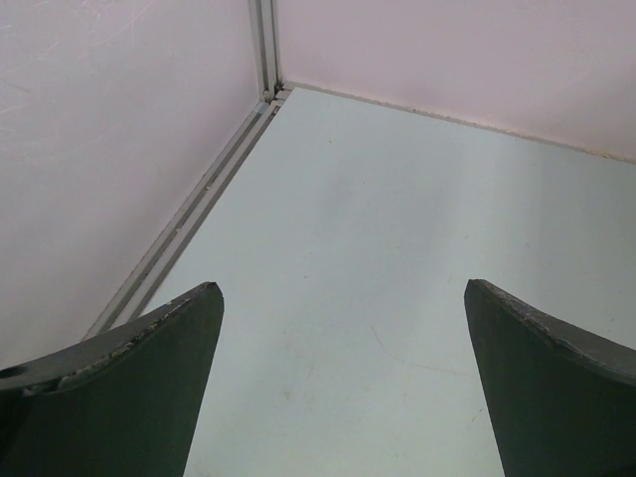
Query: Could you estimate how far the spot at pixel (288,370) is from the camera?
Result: 0.412 m
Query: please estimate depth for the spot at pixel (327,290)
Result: 0.466 m
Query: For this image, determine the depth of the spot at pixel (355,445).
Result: 0.370 m
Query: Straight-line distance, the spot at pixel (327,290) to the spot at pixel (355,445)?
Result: 0.159 m
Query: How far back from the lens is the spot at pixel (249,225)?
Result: 0.523 m
